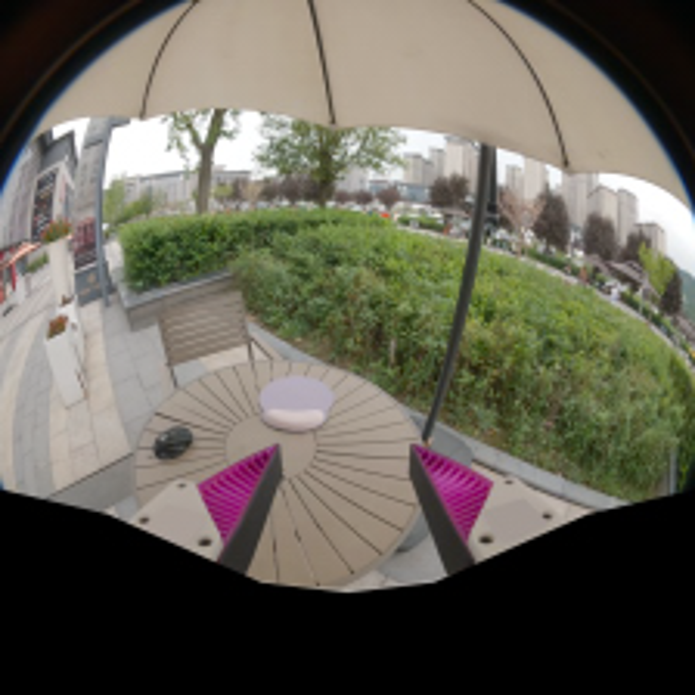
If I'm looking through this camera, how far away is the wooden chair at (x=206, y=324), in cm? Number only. 126.9
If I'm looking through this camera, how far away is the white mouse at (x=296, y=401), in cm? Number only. 81.6
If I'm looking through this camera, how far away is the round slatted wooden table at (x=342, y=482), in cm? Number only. 58.0
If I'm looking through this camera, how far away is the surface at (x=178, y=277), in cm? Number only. 305.2
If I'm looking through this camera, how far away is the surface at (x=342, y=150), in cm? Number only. 524.5
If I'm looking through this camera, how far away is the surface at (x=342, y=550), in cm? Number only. 42.5
